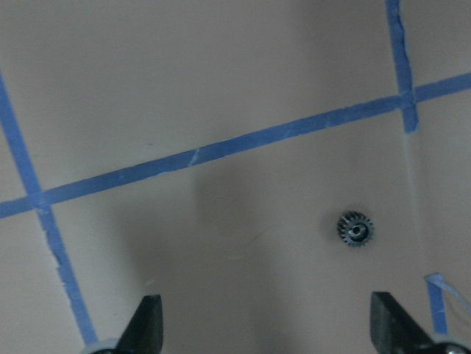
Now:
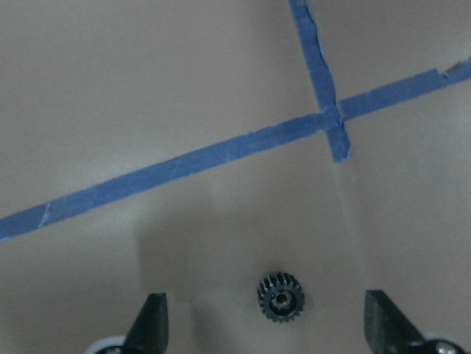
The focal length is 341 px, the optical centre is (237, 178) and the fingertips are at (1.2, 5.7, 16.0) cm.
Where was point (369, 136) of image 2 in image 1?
[433, 115]
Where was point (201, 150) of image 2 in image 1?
[309, 118]
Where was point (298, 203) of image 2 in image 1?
[374, 162]
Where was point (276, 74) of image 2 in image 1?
[369, 65]
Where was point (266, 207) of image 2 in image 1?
[350, 163]
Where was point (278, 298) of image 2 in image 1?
[354, 229]
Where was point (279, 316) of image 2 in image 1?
[354, 242]
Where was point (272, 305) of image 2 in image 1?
[350, 234]
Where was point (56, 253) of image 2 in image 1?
[199, 185]
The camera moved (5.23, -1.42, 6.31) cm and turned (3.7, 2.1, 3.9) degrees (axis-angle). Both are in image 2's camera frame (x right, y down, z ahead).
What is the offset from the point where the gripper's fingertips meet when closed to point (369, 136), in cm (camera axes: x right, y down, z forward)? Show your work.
Match in image 1: (433, 115)
Lens distortion: small
Without the rotation = (433, 115) rotated by (-3.7, -2.1, -3.9) degrees = (411, 126)
Shift in x = 411 - 369 = 42 px
Pixels from centre = 411 - 237 = 174 px
Depth = (focal length · move right - pixels from centre · move ahead) / shift = (341 · 5.23 - 174 · 6.31) / 42 = (1783.43 - 1097.94) / 42 = 685.49 / 42 = 16.3 cm
Right of the camera = (x - centre x) · depth / focal length = (369 - 237) · 16.3 / 341 = 6.3 cm
Down from the camera = (y - centre y) · depth / focal length = (136 - 178) · 16.3 / 341 = -2.0 cm
Offset = (right, down, depth) - fingertips = (6.3, -2.0, 16.3) - (1.2, 5.7, 16.0) = (5.1, -7.7, 0.3) cm
Between the fingers? no
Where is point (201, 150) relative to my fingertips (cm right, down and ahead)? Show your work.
Match in image 1: (309, 118)
Lens distortion: small
Without the rotation = (309, 118) rotated by (-3.7, -2.1, -3.9) degrees = (292, 137)
Shift in x = 292 - 201 = 91 px
Pixels from centre = 292 - 237 = 55 px
Depth = (focal length · move right - pixels from centre · move ahead) / shift = (341 · 5.23 - 55 · 6.31) / 91 = (1783.43 - 347.05) / 91 = 1436.38 / 91 = 15.8 cm
Right of the camera = (x - centre x) · depth / focal length = (201 - 237) · 15.8 / 341 = -1.7 cm
Down from the camera = (y - centre y) · depth / focal length = (150 - 178) · 15.8 / 341 = -1.3 cm
Offset = (right, down, depth) - fingertips = (-1.7, -1.3, 15.8) - (1.2, 5.7, 16.0) = (-2.9, -7.0, -0.2) cm
Between the fingers? no
